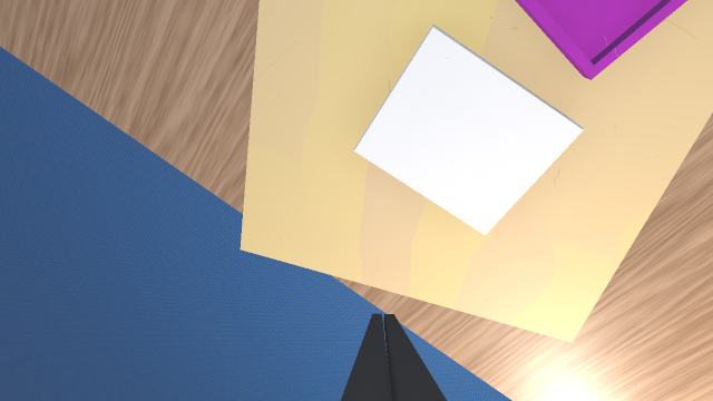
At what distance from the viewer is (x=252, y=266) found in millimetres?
1235

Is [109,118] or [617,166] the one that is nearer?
[617,166]

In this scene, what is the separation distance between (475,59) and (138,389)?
1881 millimetres

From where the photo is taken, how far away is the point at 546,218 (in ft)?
1.01

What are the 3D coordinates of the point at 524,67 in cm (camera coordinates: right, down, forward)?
(11.3, -9.0, 26.6)

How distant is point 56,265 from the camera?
139.6 centimetres

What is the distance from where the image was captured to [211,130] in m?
0.33

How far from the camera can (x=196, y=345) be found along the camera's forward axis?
143.6 cm

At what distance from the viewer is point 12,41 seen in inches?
13.00

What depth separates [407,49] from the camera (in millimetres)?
274

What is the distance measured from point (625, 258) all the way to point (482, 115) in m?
0.18

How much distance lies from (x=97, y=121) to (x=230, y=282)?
60.8 centimetres

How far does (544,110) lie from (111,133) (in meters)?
1.21

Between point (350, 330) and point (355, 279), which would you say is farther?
point (350, 330)

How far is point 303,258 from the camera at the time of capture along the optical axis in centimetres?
36.5

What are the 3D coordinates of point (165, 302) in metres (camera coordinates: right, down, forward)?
(-0.665, 0.355, 1.372)

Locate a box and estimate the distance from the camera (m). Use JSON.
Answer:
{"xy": [465, 133], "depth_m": 0.257}

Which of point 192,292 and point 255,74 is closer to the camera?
point 255,74
